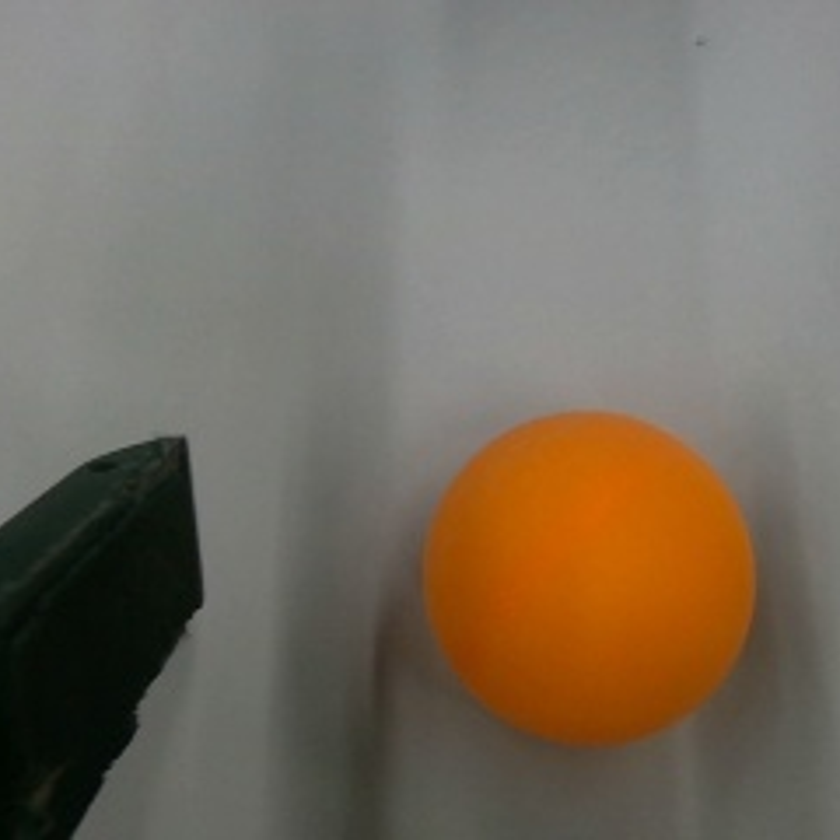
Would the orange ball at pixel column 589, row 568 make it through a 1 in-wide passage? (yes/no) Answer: No
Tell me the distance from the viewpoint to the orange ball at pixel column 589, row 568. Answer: Somewhere near 3.2 in.
